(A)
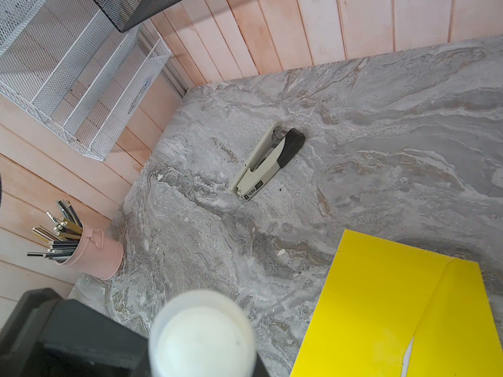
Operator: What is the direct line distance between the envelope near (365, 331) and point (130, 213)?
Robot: 0.540 m.
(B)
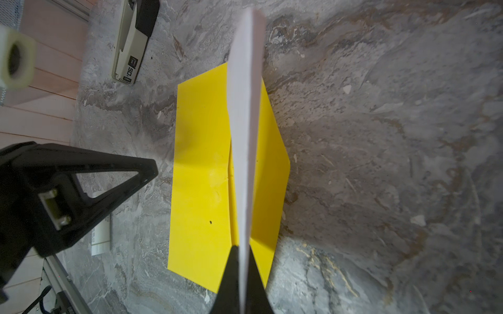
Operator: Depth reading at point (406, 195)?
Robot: 0.103 m.
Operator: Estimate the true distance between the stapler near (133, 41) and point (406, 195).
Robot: 0.386 m.
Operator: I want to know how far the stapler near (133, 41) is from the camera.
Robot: 0.291 m.
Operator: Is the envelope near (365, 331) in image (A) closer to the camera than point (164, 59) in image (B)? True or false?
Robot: False.
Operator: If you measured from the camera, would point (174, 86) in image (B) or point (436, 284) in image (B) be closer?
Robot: Point (436, 284) in image (B).
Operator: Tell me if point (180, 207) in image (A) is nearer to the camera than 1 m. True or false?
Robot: True.
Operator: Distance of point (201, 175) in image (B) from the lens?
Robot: 0.195 m.
